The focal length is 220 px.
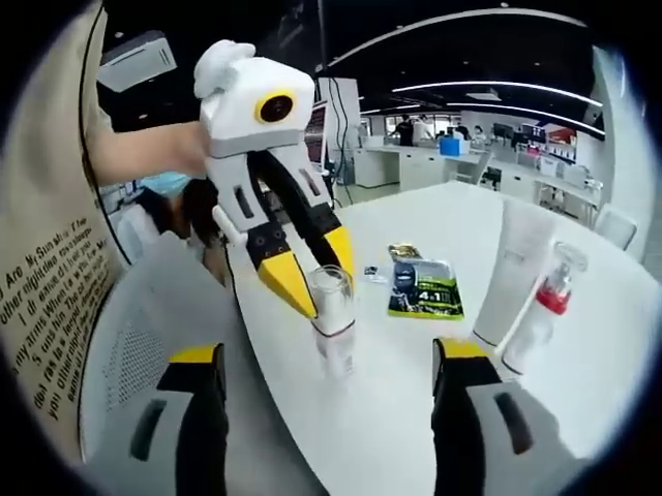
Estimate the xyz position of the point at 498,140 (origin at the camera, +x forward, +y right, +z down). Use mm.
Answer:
(3247, 3725, -2382)

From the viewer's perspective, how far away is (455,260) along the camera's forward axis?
0.393m

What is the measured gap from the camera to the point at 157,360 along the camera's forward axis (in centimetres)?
14.5

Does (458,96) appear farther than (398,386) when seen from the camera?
Yes

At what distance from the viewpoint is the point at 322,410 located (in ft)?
0.597

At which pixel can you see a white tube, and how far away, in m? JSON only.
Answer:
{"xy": [512, 274], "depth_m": 0.149}

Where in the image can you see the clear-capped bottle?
(333, 315)

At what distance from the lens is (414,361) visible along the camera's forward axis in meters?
0.223

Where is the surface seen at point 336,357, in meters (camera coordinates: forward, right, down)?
(0.161, 0.006, 0.089)

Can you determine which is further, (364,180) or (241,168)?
(364,180)

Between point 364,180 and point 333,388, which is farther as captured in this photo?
point 364,180

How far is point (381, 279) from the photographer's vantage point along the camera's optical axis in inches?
14.84

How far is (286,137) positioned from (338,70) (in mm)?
4864

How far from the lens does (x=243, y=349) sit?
27.2 cm

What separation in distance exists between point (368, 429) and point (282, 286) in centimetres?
17.2

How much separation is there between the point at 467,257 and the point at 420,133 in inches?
167.67

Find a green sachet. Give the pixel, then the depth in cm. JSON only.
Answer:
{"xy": [424, 289], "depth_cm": 32.8}

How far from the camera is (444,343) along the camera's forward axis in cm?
9.4

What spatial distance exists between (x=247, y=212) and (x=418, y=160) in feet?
9.616

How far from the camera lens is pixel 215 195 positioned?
130mm
